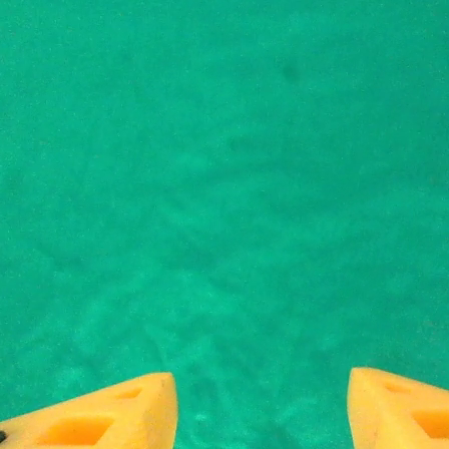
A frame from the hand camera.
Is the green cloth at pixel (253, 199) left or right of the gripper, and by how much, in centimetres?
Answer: Left 0.3 cm.
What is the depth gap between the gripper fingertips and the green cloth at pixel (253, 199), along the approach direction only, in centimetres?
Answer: 16.2 cm.
